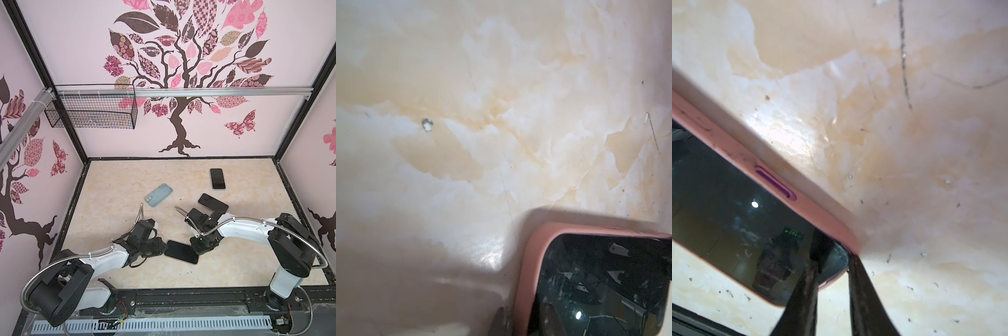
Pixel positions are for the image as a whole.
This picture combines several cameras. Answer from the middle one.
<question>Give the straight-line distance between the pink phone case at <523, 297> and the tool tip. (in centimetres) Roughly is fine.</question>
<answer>1 cm.</answer>
